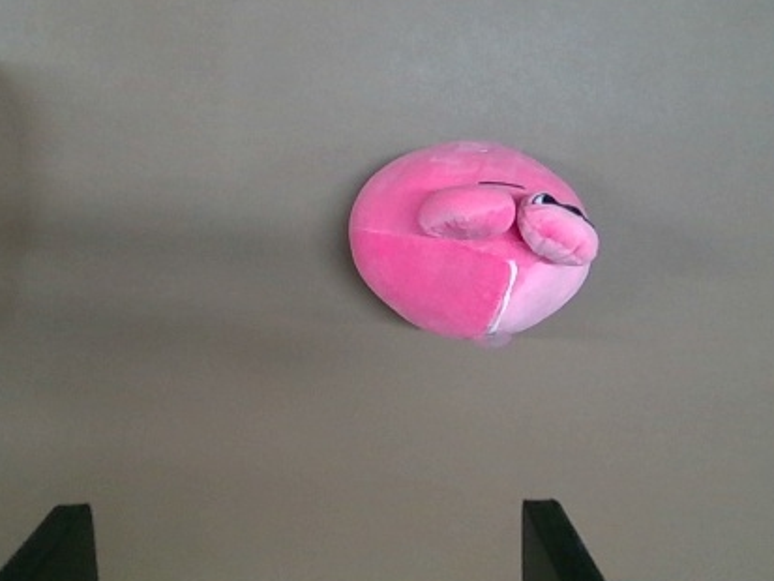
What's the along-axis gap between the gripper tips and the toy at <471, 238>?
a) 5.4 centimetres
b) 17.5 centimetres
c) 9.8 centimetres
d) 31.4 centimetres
d
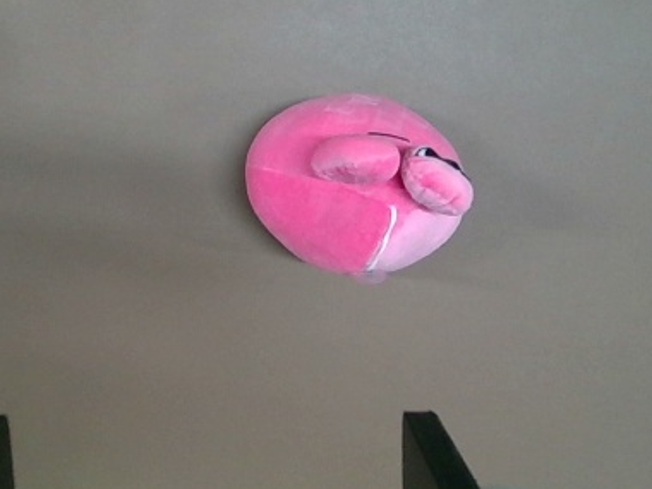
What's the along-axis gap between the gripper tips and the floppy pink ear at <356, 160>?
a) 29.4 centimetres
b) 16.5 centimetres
a
